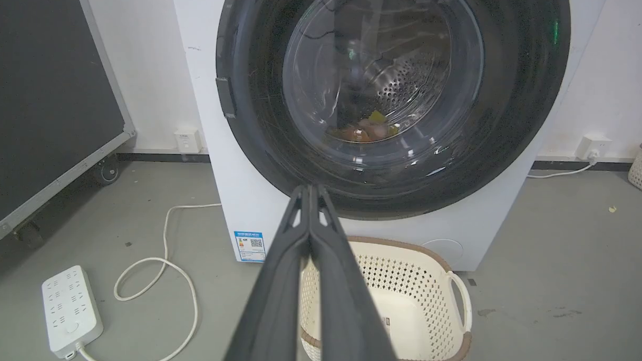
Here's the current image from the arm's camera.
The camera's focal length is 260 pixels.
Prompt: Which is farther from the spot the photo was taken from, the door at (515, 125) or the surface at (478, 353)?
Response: The surface at (478, 353).

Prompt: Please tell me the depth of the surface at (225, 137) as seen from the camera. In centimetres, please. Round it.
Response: About 46 cm.

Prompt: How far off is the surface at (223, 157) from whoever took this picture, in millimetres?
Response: About 489 mm.

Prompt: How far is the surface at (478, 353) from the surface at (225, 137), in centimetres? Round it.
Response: About 66 cm.

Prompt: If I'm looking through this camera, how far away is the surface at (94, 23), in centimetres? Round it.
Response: About 83 cm.

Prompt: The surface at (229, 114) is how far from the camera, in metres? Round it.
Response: About 0.40 m.

